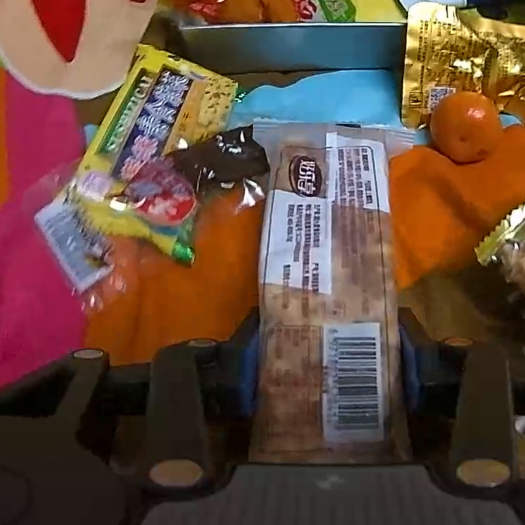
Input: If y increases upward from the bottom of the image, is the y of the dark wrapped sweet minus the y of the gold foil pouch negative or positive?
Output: negative
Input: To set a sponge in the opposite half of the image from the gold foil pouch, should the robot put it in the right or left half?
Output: left
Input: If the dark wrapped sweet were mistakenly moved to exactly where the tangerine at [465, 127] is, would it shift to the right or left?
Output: right
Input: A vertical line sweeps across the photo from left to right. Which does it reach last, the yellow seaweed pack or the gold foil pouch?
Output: the gold foil pouch
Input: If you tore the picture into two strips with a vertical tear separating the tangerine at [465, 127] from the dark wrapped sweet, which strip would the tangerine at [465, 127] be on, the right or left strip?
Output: right
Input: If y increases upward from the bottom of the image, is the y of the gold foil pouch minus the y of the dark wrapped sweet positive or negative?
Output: positive
